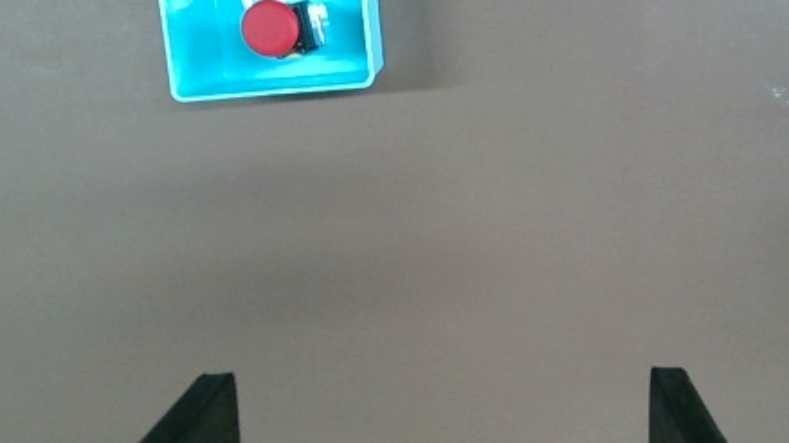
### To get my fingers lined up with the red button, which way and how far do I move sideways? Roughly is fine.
About 14 cm left, I think.

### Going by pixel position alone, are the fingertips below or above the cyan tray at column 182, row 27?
The fingertips appear below the cyan tray at column 182, row 27 in the image.

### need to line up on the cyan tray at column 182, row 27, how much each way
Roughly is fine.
21 cm left and 10 cm up, roughly.

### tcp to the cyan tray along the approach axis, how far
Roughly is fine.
34 cm more.

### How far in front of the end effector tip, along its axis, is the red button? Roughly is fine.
31 cm more.

